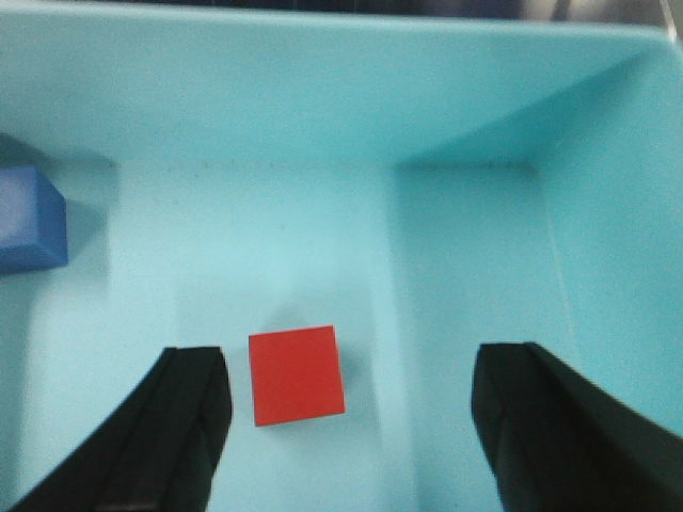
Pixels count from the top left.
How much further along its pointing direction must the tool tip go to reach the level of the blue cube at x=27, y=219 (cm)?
Approximately 10.5 cm

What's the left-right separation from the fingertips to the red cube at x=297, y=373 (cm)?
1.7 cm to the left

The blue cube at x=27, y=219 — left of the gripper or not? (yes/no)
Yes

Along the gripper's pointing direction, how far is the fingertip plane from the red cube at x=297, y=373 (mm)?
Approximately 73 mm

